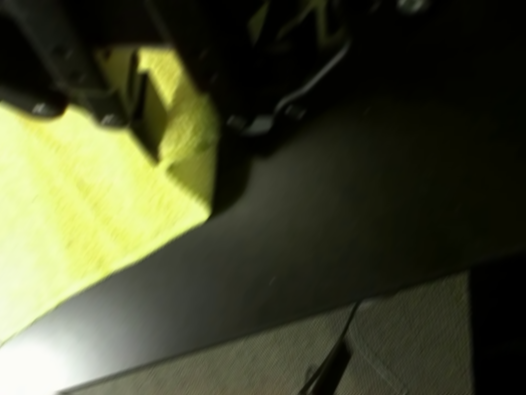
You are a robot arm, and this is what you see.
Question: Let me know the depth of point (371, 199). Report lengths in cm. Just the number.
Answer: 15.7

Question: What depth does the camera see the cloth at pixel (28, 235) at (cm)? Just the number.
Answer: 24.8

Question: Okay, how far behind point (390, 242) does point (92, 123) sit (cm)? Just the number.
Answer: 5.1

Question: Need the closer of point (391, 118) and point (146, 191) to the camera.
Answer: point (391, 118)

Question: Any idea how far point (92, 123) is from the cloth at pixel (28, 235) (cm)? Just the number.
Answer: 9.2

